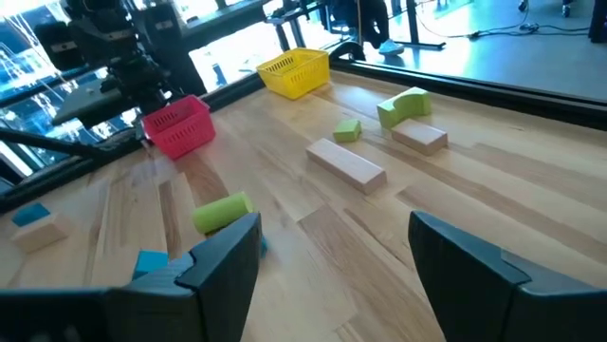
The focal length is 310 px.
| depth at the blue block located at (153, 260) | 31.5 centimetres |
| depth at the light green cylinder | 33.3 centimetres |
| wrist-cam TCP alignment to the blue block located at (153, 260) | left by 17.2 centimetres and down by 14.1 centimetres |
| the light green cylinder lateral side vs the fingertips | left |
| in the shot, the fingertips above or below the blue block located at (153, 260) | above |
